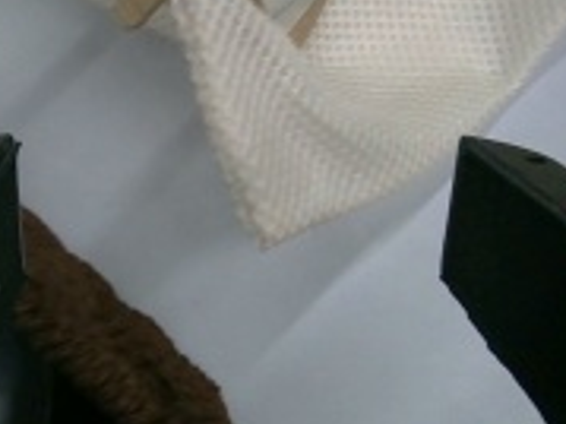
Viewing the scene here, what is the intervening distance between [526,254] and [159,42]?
0.18 m

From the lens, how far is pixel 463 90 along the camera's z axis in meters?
0.25

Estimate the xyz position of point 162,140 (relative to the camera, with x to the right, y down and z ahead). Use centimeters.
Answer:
(-4.2, -2.5, 23.6)

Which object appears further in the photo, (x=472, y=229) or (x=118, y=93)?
(x=118, y=93)

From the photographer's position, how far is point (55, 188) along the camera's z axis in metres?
0.23

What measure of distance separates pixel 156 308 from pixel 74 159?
2.31 inches

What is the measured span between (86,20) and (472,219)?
0.585 ft

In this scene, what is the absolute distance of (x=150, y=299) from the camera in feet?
0.76

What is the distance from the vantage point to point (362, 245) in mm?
244

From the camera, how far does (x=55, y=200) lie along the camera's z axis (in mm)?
231

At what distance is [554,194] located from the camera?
88 millimetres

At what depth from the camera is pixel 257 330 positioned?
23.6cm

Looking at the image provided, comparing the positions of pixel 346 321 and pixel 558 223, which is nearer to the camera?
pixel 558 223

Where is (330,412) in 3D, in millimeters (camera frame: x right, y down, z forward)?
(14, 65, 237)

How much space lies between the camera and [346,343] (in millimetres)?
240

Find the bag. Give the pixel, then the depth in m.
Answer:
(257,115), 0.188 m

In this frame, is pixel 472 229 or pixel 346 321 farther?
pixel 346 321

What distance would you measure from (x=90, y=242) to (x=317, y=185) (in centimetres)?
8.1
